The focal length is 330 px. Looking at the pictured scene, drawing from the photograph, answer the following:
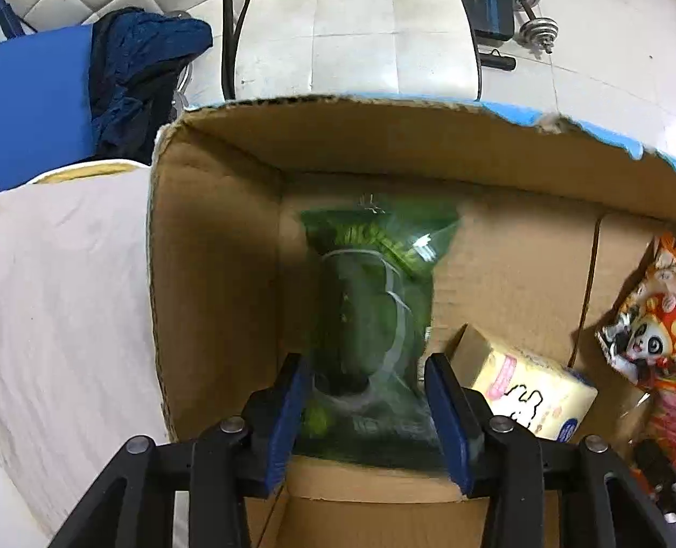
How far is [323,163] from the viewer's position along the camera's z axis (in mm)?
152

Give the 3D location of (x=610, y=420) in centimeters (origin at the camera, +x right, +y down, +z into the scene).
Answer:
(21.8, 12.1, 18.2)

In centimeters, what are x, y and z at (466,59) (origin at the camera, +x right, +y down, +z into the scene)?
(21.3, -37.0, 45.1)

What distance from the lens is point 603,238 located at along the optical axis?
0.550 feet

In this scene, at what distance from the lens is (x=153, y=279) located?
0.282ft

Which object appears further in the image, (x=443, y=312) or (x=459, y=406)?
(x=443, y=312)

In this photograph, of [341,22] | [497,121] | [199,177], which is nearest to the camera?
[497,121]

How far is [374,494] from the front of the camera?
213mm

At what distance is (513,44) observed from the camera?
77.8 cm

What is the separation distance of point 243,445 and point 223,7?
0.75 metres

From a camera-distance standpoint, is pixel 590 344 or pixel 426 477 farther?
pixel 426 477

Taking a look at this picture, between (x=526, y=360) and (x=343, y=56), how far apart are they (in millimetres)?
530

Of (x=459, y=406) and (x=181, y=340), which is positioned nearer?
(x=459, y=406)

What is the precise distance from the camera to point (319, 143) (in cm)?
11.1

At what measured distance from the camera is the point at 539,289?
17.9cm

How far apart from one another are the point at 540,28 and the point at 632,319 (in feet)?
3.49

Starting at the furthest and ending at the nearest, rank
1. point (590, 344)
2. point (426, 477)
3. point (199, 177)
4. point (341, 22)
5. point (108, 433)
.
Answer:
point (341, 22)
point (108, 433)
point (426, 477)
point (590, 344)
point (199, 177)

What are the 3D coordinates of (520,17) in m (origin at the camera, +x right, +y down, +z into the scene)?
(0.583, -0.861, 0.725)

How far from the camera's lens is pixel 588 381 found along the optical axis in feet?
0.54

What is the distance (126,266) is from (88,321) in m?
0.07

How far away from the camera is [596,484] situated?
4.3cm

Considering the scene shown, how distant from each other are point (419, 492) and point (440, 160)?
0.764 feet

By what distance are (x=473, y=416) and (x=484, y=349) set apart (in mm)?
91
